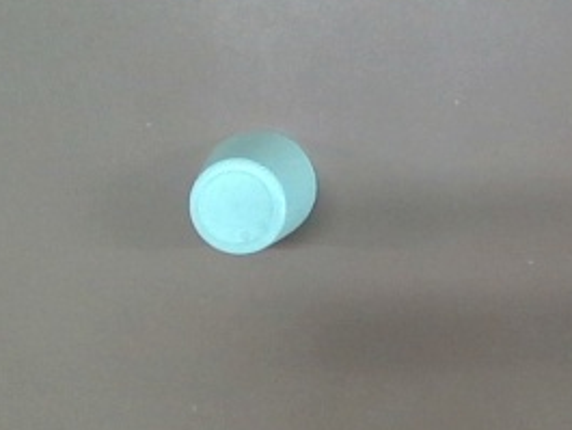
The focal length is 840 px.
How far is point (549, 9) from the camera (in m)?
0.543
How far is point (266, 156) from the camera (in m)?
0.503
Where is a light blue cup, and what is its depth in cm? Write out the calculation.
Location: (255, 184)
Endpoints: (212, 152), (291, 232)
Apparent span = √((291 − 212)² + (232 − 152)²) = 112 px
Actual span ≈ 6.6 cm
Depth = focal length × actual span ÷ apparent span = 840 × 6.6 ÷ 112 = 49.5 cm
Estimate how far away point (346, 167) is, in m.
0.561
